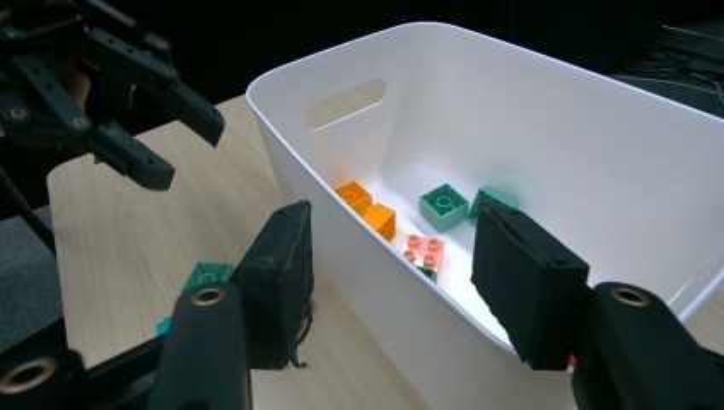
Would the point at (426, 188) be farther from the viewpoint than the point at (320, 301)? Return a boolean. -> true
Say the depth of the point at (115, 192). Use a full sentence. -> The range from the camera to the point at (115, 192) is 41.5 cm.
How far is the point at (320, 301) from the point at (432, 123)? Use a full sentence. -> A straight line from the point at (320, 301) to the point at (432, 123) would be 19.3 cm long.
Distance from camera to the point at (432, 123) minus distance to the point at (378, 281): what is it? Use a full sentence. -> The range offset of the point at (432, 123) beyond the point at (378, 281) is 17.2 cm.
What's the length of the vector from the point at (359, 24) to the point at (115, 192)? Use a full sentence. -> From the point at (359, 24) to the point at (115, 192) it is 92.9 cm.
closest to cam between the point at (426, 33) and the point at (359, 24)? Use a full sentence. -> The point at (426, 33) and the point at (359, 24) differ in depth, and the closer of them is the point at (426, 33).
How far apart are the point at (426, 188) and the point at (426, 33) in real space, point to point? Use a full sentence. -> The estimated distance from the point at (426, 33) to the point at (426, 188) is 14.1 cm.
